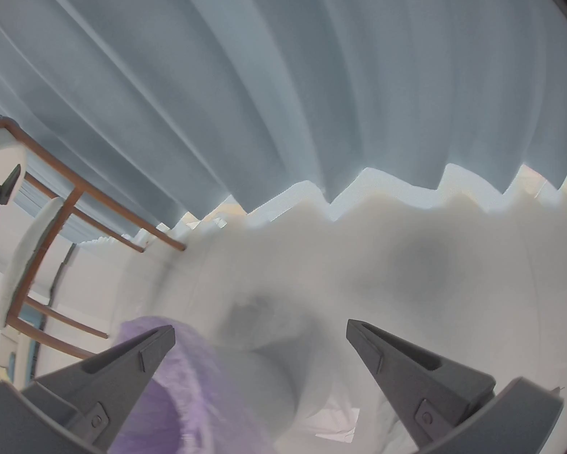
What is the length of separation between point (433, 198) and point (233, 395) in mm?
476

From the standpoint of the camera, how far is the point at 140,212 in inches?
21.89

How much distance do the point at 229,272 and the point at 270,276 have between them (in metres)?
0.122

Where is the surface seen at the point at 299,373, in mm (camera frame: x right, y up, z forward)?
(33, -254, 276)

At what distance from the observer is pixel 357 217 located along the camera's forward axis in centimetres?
40.7

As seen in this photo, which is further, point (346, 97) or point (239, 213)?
point (239, 213)

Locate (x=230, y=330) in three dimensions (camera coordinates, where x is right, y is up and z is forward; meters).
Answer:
(-0.116, -0.230, 0.373)

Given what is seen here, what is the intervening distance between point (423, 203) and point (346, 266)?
0.722 ft

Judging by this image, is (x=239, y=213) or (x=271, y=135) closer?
(x=271, y=135)

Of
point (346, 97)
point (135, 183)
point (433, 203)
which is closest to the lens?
point (346, 97)

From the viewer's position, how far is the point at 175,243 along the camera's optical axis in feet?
1.884

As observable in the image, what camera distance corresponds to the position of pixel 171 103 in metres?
0.264

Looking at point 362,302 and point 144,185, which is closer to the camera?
point 362,302

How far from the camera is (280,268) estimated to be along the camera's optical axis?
41.4 centimetres

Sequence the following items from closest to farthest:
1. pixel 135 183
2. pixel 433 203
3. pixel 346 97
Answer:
pixel 346 97 < pixel 433 203 < pixel 135 183

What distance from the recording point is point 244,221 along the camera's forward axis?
55.5 centimetres

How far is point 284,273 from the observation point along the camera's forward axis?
404mm

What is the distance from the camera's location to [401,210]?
1.210ft

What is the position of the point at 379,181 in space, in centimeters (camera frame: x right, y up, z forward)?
(23.3, 11.2, 43.0)

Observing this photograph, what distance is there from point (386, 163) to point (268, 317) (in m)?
0.407

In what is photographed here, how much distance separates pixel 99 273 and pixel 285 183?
137.6 centimetres

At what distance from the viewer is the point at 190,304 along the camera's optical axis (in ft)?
1.496

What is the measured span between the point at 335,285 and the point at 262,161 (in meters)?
0.308
